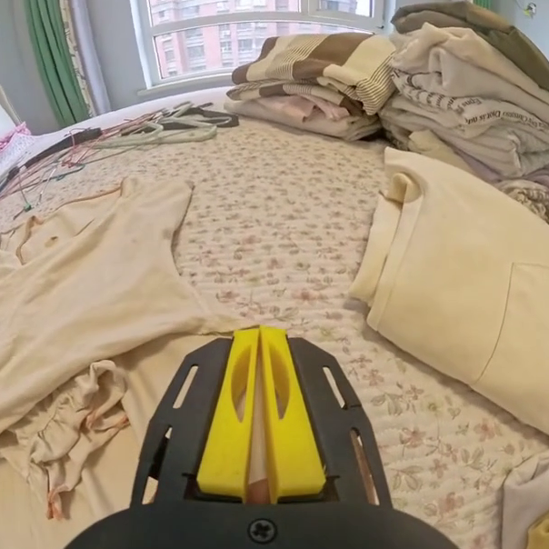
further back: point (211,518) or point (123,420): point (123,420)
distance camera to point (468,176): 7.7 inches
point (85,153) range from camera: 24.3 inches
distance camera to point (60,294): 9.0 inches
